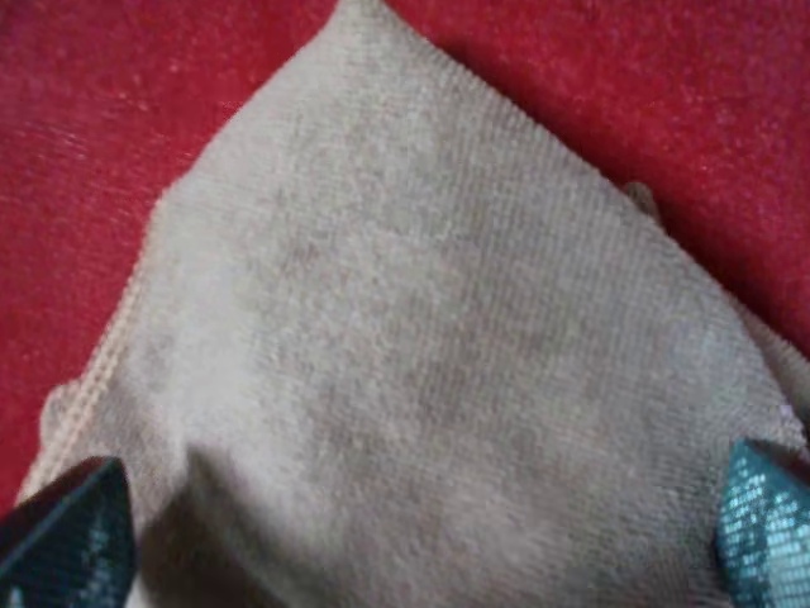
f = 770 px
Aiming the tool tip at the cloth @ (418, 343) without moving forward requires 0.1 cm to the left and 2.2 cm up.
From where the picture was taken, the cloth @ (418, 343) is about 11.9 cm away.
